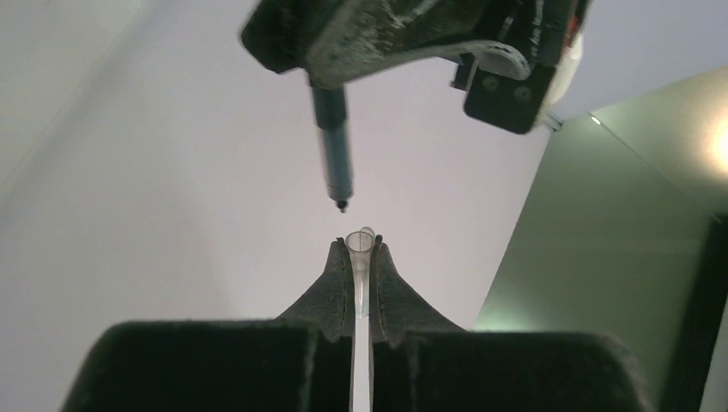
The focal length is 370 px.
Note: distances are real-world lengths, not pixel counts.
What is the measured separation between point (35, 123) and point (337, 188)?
69.3cm

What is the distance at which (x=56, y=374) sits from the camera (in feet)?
2.04

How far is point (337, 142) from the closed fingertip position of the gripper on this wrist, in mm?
54

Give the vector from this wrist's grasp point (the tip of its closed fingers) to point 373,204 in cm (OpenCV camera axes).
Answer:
(1.6, -2.0, 67.4)

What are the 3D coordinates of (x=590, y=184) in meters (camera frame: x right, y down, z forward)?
(0.650, -0.064, 1.071)

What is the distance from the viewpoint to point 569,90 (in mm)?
880

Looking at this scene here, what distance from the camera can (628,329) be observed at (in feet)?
3.63

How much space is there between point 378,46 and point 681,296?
153.7 cm

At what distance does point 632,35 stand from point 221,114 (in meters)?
0.81

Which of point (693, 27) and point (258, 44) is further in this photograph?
point (693, 27)

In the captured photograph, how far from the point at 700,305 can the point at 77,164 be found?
5.784ft

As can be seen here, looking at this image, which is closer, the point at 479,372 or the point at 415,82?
the point at 479,372

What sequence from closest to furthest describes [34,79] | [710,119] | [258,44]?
[258,44] → [34,79] → [710,119]

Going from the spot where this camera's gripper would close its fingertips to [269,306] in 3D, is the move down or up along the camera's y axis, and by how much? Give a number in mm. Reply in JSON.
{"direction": "down", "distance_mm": 186}

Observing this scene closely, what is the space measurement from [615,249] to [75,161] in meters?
1.36

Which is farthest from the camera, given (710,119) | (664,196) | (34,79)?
(664,196)

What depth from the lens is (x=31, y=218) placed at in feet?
2.04

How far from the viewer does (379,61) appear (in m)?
0.10

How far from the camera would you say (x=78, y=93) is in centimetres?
63.6

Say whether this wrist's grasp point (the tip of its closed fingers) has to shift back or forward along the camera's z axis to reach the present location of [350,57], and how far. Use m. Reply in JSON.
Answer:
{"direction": "back", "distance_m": 0.059}

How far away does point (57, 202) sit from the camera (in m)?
0.64

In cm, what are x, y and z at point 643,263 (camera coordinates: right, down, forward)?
(86.3, 17.8, 114.5)

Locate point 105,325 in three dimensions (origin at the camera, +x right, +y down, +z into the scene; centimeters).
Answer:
(-46.5, 21.2, 65.0)

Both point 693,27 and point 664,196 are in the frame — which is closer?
point 693,27

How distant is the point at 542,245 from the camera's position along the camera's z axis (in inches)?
39.51

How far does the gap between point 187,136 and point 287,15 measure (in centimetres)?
71.1

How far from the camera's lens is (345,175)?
119mm
